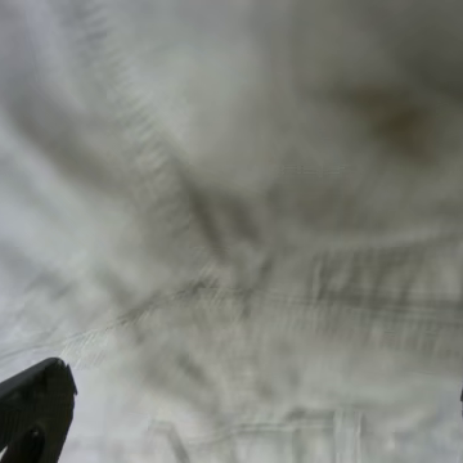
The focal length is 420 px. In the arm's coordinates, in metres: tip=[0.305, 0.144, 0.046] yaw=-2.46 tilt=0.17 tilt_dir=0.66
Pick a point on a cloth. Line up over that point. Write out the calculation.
Cloth: at (284, 203)
Where the gripper would land: (294, 265)
Error right in the image ≈ -0.004 m
Error up in the image ≈ 0.022 m
Image right, in the arm's axes = (cos(yaw), sin(yaw)) = (cos(-2.46), sin(-2.46)) = (-0.777, -0.630)
Image up, in the arm's axes = (-sin(yaw), cos(yaw)) = (0.630, -0.777)
Move = error right × image right + error up × image up = -0.004 × (-0.777, -0.630) + 0.022 × (0.630, -0.777) = (0.017, -0.015) m
Goal = tip + move = (0.305, 0.144) + (0.017, -0.015) = (0.322, 0.129) m
Length of the move = √(0.017² + (-0.015)²) = 0.023 m
Already lined up (within 0.02 m)? 0.023 ≥ 0.02, so no
